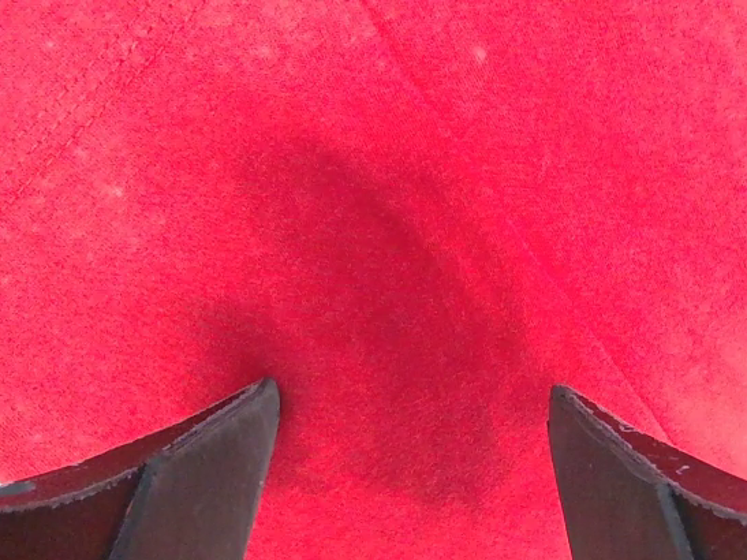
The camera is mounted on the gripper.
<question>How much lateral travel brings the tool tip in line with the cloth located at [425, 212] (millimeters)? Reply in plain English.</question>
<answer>The lateral offset of the cloth located at [425, 212] from the gripper fingertips is 4 mm right.</answer>
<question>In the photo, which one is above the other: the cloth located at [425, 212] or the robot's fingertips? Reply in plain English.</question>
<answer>The cloth located at [425, 212] appears above the robot's fingertips in the photo.</answer>
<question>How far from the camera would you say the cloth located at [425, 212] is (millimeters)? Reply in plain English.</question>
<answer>The range from the camera to the cloth located at [425, 212] is 143 mm.</answer>
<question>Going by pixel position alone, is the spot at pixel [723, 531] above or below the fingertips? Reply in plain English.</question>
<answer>The spot at pixel [723, 531] appears below the fingertips in the frame.</answer>
